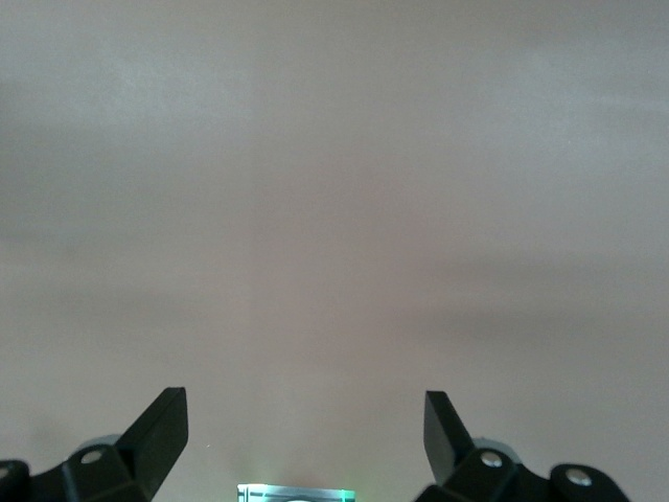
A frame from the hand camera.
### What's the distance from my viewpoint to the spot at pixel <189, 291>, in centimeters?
58.7 centimeters

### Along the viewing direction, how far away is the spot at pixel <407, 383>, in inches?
24.2 inches

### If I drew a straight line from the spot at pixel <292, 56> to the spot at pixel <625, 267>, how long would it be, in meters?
0.546 meters

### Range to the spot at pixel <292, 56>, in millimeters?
519 millimeters

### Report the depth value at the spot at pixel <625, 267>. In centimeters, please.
57.2 centimeters

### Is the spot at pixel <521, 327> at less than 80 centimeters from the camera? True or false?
true

